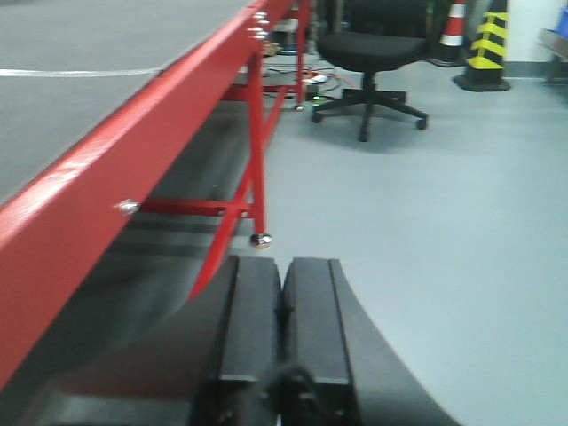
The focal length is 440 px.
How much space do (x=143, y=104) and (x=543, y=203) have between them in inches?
68.04

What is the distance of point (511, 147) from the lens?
2.208 m

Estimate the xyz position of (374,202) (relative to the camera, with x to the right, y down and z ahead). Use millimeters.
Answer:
(402, 39, 1769)

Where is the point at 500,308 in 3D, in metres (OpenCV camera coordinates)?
(0.653, 0.333, 1.273)

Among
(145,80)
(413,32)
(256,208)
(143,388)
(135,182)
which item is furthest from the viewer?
(413,32)

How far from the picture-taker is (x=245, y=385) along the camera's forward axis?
79mm

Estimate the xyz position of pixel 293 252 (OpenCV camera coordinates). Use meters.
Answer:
(0.065, 0.204, 1.503)

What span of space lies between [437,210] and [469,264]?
0.324 meters

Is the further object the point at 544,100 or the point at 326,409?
the point at 544,100

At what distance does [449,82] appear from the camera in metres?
3.135

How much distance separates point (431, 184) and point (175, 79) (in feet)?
4.930

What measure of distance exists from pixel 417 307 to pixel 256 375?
4.284ft

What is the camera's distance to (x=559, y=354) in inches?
44.59

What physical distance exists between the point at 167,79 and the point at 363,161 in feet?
5.069

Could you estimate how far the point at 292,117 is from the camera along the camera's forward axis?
101.80 inches

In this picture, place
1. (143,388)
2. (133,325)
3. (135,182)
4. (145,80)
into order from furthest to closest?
(133,325)
(145,80)
(135,182)
(143,388)

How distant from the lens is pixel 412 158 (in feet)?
6.932

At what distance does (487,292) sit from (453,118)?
4.830 feet

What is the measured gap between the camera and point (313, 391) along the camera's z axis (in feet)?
0.249

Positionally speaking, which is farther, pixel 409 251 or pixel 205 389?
pixel 409 251

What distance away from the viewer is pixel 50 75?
725 millimetres

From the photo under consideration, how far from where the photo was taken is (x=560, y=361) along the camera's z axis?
1.113m
